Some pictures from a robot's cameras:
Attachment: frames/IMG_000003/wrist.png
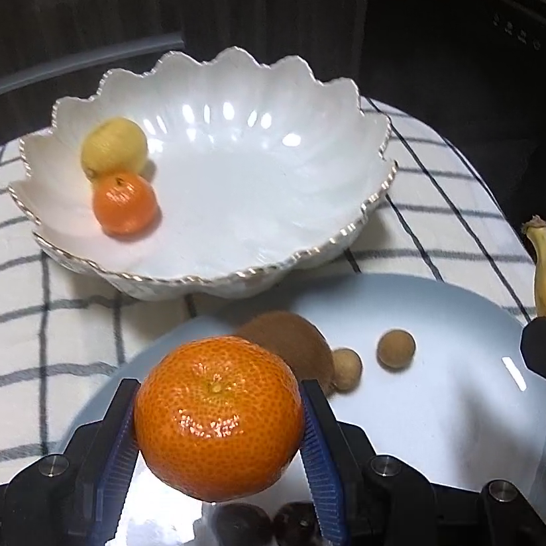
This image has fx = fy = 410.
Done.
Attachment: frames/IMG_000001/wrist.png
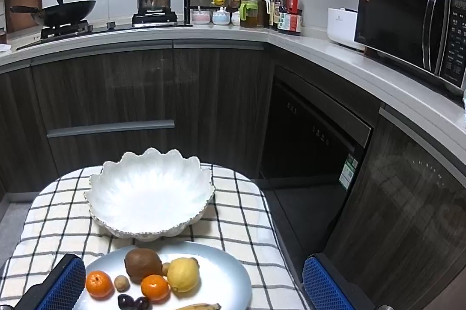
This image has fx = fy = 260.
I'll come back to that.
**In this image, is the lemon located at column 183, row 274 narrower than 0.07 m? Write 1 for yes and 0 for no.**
1

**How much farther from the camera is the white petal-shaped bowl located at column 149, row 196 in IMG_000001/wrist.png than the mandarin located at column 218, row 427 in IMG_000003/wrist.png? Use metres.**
0.541 m

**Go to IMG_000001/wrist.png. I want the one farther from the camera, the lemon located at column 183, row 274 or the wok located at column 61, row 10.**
The wok

